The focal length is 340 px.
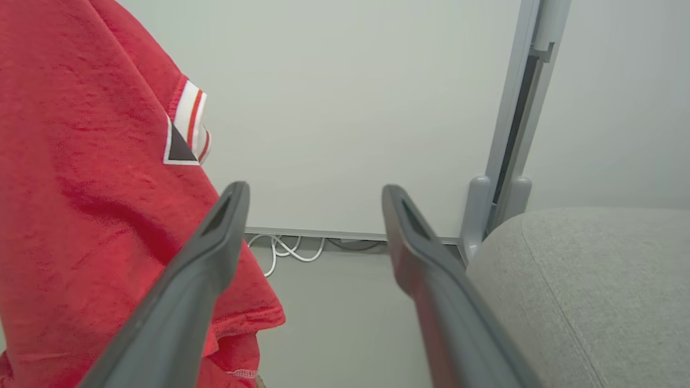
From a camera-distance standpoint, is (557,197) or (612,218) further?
(557,197)

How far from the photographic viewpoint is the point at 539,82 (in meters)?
0.609

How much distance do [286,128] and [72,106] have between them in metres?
0.543

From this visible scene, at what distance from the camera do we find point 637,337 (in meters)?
0.259

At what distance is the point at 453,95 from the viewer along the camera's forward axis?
24.71 inches

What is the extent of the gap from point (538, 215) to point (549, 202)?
1.201 feet

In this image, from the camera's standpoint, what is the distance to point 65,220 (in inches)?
5.74

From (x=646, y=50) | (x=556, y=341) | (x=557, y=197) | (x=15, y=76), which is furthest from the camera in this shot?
(x=557, y=197)

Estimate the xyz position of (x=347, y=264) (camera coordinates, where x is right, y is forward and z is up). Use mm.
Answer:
(4, 827, -172)

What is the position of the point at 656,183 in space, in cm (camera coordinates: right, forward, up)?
(62.6, 69.4, 2.2)

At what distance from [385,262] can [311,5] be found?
587mm

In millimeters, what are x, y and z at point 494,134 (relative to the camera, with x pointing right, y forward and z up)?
(288, 663, 116)

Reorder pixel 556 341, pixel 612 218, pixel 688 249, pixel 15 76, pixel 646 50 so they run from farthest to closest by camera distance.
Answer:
pixel 646 50 → pixel 612 218 → pixel 688 249 → pixel 556 341 → pixel 15 76

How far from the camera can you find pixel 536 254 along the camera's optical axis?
36.9 cm

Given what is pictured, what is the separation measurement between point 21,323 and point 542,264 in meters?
0.408

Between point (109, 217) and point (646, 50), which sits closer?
point (109, 217)

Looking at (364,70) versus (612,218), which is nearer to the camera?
(612,218)

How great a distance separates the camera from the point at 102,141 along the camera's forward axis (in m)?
0.152

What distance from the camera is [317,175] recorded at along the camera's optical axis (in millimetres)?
730

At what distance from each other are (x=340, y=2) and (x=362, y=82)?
144mm

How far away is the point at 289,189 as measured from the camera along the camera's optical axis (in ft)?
2.472

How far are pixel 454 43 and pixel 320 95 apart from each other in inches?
10.07

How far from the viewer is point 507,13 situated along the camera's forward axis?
1.810 ft
